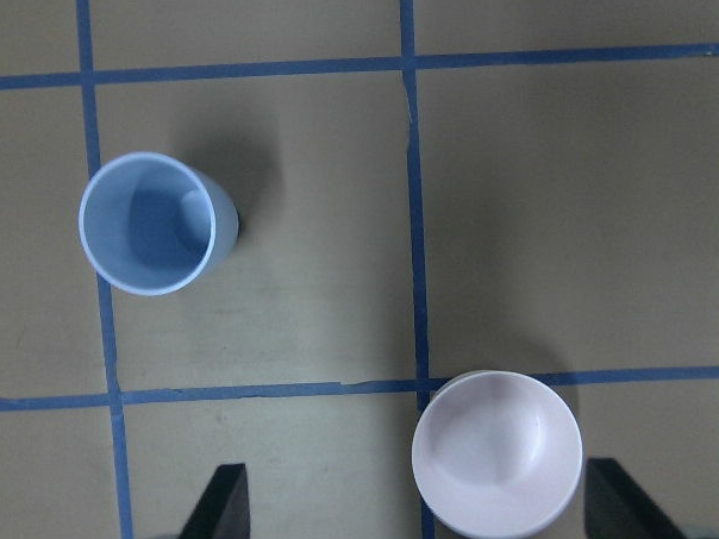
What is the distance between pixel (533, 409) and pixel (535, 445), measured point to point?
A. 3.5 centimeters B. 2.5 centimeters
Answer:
B
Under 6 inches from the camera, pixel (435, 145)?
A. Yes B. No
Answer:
B
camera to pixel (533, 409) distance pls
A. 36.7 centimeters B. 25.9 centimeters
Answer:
A
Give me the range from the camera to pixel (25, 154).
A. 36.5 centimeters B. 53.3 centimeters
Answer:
A
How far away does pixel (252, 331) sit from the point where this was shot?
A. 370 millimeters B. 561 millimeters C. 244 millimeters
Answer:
A
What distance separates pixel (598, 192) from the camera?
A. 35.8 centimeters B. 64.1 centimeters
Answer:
A
